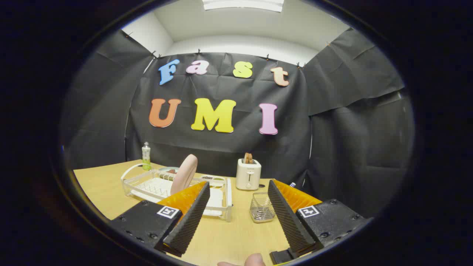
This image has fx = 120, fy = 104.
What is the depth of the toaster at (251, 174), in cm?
60.5
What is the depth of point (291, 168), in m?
0.944
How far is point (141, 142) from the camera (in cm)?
83.7
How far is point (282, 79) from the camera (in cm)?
103.5
